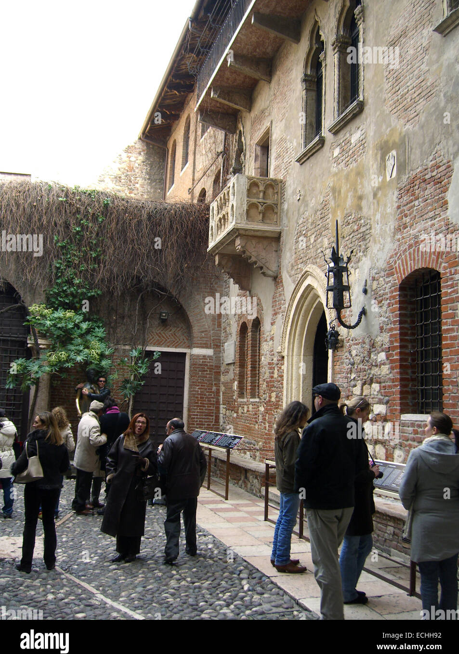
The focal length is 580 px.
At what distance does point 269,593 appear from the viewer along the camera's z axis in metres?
5.05

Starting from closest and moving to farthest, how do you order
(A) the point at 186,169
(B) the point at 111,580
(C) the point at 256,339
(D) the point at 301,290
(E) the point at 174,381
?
(B) the point at 111,580 < (D) the point at 301,290 < (C) the point at 256,339 < (E) the point at 174,381 < (A) the point at 186,169

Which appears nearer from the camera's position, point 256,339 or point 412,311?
point 412,311

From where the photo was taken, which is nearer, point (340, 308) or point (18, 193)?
point (340, 308)

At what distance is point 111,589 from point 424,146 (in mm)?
5697

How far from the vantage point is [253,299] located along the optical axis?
12454mm

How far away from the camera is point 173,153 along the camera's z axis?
2134 cm

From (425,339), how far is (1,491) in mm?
7848

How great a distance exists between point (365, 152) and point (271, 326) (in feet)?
13.7

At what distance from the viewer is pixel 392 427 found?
6906 mm

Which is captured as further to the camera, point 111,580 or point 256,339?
point 256,339

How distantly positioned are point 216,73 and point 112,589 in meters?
10.8

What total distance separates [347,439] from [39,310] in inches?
414

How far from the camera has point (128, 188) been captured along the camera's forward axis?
73.5 feet

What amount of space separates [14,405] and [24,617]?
10.4 metres

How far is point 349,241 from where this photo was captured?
8.24 m

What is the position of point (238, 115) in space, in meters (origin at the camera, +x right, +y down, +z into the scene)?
(0.22, -5.13, 14.05)

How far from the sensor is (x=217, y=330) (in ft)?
50.3

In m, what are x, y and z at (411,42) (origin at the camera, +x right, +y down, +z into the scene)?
(2.20, -3.44, 6.99)

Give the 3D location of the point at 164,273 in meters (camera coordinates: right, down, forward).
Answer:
(-1.66, -1.37, 14.78)

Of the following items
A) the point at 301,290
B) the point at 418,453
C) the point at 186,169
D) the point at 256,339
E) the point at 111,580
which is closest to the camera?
the point at 418,453

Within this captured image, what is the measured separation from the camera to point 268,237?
1107 centimetres

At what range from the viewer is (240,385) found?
13417 mm
